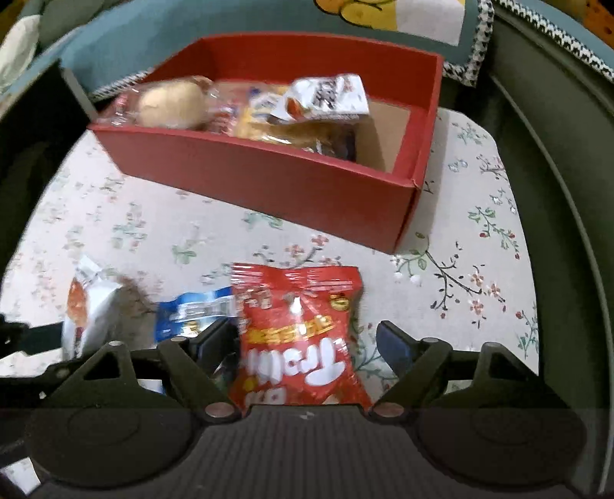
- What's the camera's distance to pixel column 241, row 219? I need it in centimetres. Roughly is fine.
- ~21 cm
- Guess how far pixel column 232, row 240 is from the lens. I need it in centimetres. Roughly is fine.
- ~20 cm
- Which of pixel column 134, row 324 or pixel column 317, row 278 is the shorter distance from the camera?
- Pixel column 317, row 278
